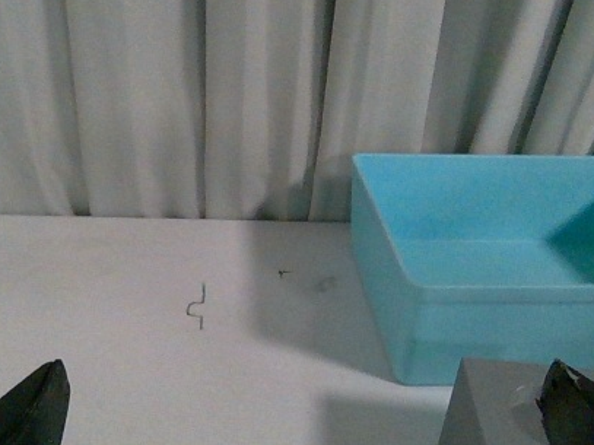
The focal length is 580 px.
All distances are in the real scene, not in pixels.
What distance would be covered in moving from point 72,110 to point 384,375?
406 millimetres

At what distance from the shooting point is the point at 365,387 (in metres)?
0.460

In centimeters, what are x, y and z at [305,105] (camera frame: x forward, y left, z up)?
(60.1, -0.8, 11.8)

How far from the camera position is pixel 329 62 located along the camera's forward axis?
0.580m

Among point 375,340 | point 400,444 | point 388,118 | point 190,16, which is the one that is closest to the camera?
point 400,444

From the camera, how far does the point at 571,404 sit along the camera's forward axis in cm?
9.5

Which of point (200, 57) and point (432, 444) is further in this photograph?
point (200, 57)

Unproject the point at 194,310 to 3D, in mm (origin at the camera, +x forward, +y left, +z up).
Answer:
(528, 94, -81)

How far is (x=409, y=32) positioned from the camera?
55.8 centimetres

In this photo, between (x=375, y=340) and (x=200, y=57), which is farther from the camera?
(x=200, y=57)

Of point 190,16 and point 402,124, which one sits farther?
point 402,124

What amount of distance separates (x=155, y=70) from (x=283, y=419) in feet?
1.159

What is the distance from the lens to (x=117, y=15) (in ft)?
1.742

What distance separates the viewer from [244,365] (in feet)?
1.544

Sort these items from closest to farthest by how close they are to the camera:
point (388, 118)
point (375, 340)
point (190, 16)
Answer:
point (375, 340) → point (190, 16) → point (388, 118)

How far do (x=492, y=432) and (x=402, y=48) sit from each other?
0.370 m

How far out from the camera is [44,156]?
61.3cm

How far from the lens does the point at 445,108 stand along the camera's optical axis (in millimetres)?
628

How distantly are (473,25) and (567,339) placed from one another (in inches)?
12.17

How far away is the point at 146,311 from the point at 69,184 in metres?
0.215

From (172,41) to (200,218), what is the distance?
0.205 meters

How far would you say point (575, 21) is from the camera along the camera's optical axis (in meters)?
0.579

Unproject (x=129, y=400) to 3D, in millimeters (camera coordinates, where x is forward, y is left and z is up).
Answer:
(427, 127, -135)
